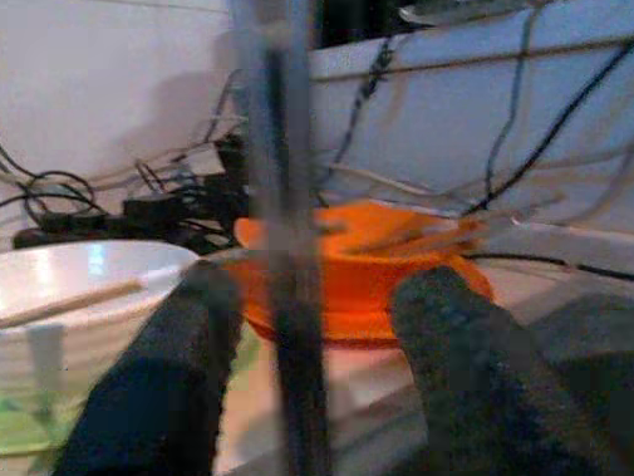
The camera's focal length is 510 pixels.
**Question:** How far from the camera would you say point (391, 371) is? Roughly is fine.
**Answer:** 31 centimetres

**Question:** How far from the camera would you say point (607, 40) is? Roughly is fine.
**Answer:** 42 centimetres

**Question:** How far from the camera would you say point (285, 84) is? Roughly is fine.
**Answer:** 6 centimetres

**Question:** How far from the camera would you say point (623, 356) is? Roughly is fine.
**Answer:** 33 centimetres

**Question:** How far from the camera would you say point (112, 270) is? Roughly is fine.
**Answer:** 32 centimetres

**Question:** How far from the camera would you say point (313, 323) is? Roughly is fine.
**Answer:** 7 centimetres

